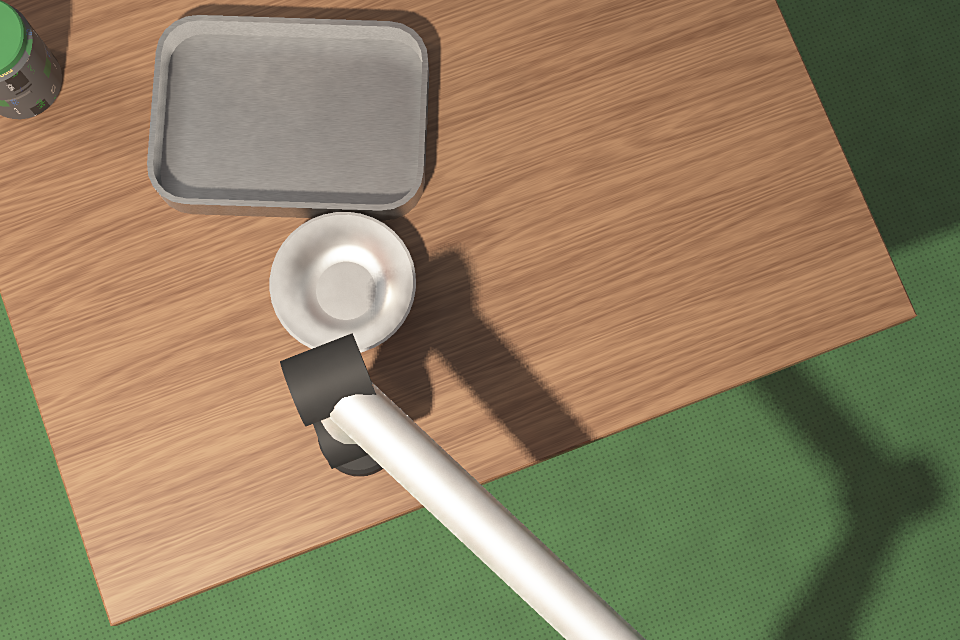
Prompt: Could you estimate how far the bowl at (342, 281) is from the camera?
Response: 1.58 meters.

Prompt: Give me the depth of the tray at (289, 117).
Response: 1.62 meters.

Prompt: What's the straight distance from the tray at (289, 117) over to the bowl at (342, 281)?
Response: 0.19 meters.

